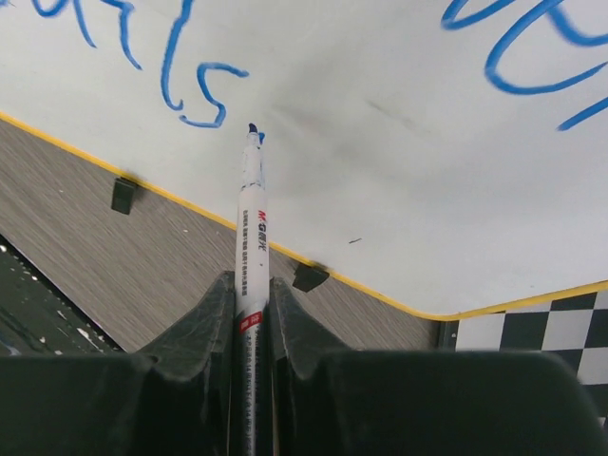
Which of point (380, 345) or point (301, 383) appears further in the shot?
point (380, 345)

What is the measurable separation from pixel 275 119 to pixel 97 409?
0.160 metres

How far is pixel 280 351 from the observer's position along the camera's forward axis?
0.263 feet

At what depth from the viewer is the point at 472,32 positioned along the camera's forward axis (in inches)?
4.88

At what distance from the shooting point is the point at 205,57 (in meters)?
0.158

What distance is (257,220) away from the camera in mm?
132

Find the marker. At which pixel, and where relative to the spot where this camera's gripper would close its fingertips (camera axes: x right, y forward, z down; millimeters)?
[253,214], offset (2, -16, -24)

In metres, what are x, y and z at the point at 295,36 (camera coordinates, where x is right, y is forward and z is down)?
(-0.003, 0.140, -0.065)

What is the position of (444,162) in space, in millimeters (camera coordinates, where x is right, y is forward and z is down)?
(56, 173, -26)

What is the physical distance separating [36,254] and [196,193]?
0.468 ft

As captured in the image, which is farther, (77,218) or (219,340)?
(77,218)

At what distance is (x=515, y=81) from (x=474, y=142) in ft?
0.096

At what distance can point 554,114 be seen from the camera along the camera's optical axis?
0.461 ft

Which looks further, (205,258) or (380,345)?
(380,345)

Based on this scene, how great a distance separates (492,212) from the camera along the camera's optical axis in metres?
0.191

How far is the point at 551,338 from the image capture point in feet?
1.142

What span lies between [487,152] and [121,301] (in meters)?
0.271

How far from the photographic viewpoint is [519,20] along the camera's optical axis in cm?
11.8
